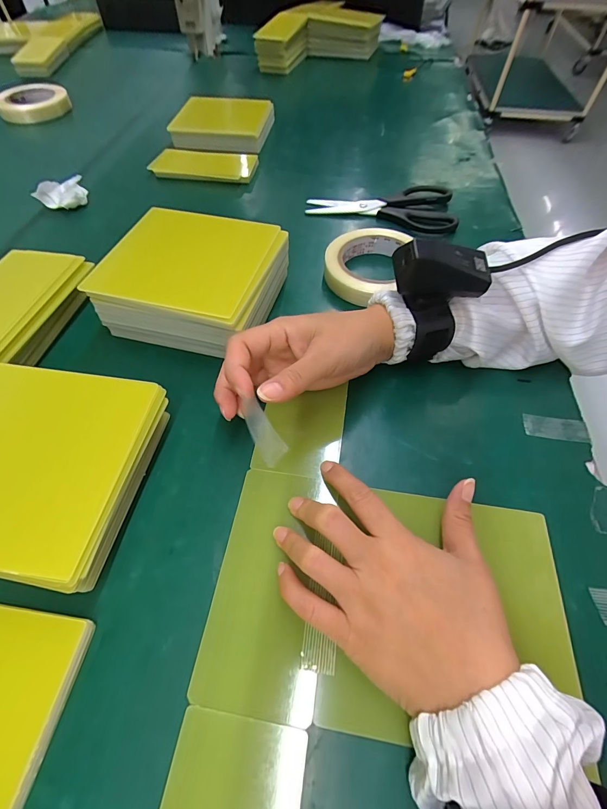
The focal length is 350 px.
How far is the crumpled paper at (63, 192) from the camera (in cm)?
46.3
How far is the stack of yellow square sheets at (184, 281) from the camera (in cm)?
34.2
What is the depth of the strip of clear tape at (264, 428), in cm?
23.5
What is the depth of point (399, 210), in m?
0.466
